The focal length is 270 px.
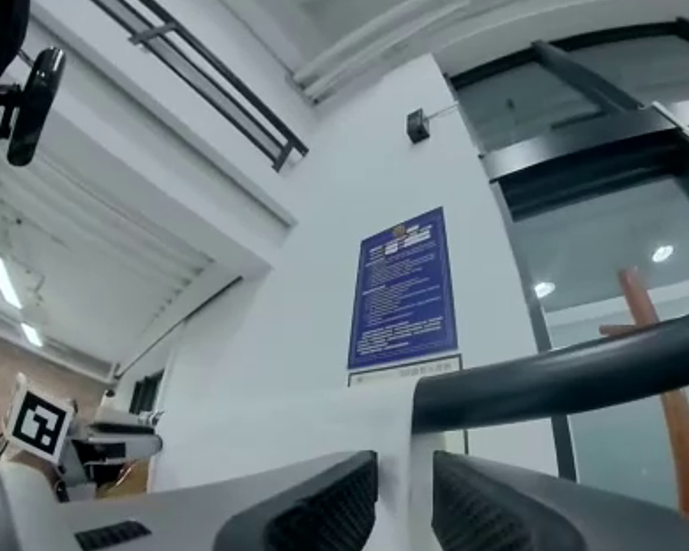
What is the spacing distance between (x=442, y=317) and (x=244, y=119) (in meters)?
2.03

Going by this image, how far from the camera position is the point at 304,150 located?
2.27 metres

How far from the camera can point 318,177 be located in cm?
167.9

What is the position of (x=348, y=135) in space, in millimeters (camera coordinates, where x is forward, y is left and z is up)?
(1818, -3, 974)

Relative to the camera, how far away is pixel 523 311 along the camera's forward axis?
44.1cm

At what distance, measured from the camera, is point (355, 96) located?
8.339ft

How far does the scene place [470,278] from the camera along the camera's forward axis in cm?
56.3

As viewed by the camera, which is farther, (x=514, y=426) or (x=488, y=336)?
(x=488, y=336)

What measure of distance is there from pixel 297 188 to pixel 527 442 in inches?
73.74

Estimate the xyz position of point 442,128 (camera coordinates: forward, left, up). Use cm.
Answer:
(106.0, -39.2, 65.3)

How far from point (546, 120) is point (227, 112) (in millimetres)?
2138

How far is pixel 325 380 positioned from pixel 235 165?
3.664 ft

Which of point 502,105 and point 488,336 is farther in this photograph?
point 502,105

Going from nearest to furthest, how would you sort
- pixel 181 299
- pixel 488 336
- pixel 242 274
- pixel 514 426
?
pixel 514 426 < pixel 488 336 < pixel 242 274 < pixel 181 299

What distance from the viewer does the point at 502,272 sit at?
1.692 ft

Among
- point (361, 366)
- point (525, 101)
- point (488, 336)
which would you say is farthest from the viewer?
point (525, 101)

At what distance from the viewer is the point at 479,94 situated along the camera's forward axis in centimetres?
207.9

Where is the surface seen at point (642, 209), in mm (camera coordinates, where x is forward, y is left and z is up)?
(684, -1172, 342)

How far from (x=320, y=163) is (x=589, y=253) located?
65.42 inches

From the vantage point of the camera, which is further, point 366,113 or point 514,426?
point 366,113

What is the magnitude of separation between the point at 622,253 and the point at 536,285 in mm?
369

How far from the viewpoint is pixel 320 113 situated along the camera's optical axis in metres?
2.92

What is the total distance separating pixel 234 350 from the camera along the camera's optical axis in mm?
1217
